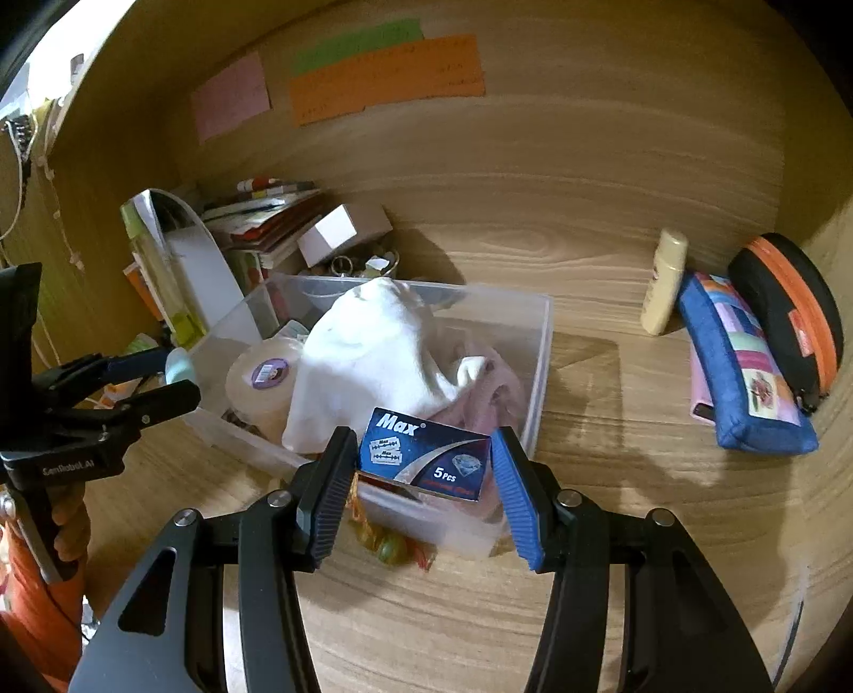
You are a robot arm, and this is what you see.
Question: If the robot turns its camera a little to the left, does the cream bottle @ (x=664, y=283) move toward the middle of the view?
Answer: No.

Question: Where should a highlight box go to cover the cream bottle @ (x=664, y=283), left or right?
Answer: Right.

